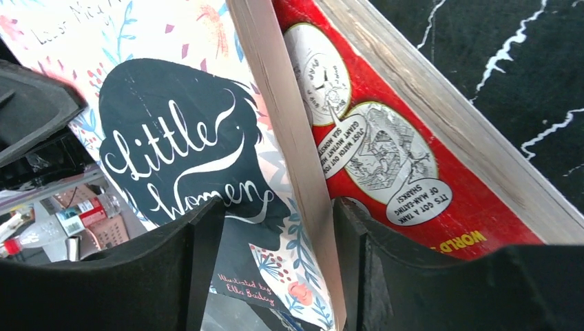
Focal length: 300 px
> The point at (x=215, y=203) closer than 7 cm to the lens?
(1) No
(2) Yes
1
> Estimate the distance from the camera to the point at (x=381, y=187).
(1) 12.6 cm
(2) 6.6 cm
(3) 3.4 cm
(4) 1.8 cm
1
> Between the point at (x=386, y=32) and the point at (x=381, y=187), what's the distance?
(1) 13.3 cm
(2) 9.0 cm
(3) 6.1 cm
3
